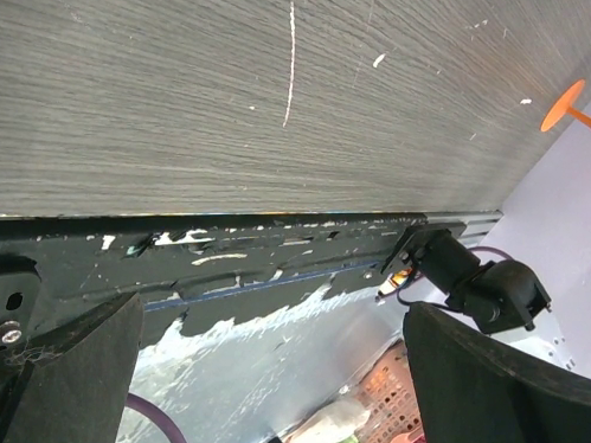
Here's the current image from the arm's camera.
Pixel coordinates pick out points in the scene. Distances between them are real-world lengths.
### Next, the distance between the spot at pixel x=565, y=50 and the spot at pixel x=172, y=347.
The distance from the spot at pixel x=565, y=50 to the spot at pixel x=172, y=347 is 0.476 m.

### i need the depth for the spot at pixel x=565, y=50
Measured from the camera, the spot at pixel x=565, y=50 is 0.486 m away.

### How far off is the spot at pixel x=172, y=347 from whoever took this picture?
The range from the camera to the spot at pixel x=172, y=347 is 0.332 m.

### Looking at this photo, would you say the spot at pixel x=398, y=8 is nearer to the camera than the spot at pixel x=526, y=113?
Yes.

